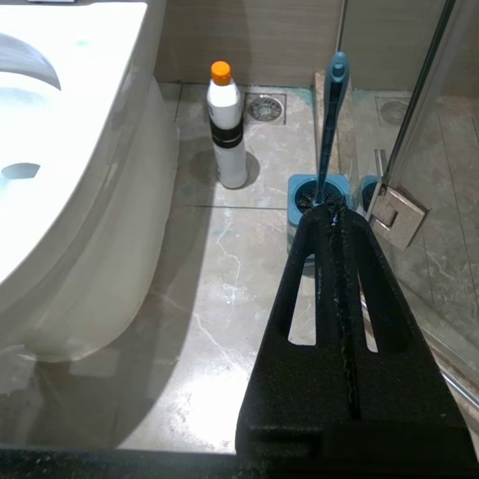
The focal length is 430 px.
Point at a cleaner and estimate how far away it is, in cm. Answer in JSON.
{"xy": [226, 126], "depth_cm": 73.3}
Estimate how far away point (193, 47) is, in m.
0.969
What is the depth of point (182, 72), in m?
1.034
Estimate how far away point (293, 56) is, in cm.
95.8
